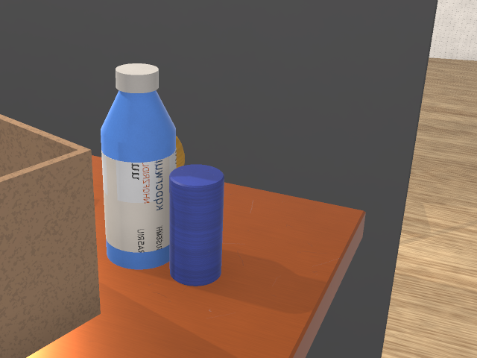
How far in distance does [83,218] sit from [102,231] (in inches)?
5.63

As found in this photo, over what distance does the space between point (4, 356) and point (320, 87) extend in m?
0.55

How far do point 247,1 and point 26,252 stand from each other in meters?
0.54

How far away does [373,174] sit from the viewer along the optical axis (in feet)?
2.83

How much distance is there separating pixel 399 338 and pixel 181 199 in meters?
1.15

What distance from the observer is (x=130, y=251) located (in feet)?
1.65

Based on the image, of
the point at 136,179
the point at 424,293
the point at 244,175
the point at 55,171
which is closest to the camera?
the point at 55,171

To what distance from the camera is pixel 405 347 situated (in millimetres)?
1461

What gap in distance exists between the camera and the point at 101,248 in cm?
53.4

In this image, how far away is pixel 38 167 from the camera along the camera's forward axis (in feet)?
1.25

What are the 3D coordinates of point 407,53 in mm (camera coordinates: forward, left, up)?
(788, -198, 147)

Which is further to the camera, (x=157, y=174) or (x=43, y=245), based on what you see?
(x=157, y=174)

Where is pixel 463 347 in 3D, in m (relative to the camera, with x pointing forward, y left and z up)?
(1.469, -0.492, -0.367)

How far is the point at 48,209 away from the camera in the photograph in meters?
0.39

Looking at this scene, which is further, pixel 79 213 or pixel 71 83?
pixel 71 83

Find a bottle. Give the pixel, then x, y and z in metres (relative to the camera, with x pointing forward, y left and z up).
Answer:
[137, 170], at (0.474, 0.071, 0.006)

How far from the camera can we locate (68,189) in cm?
40.1

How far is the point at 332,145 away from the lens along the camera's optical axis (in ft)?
2.85
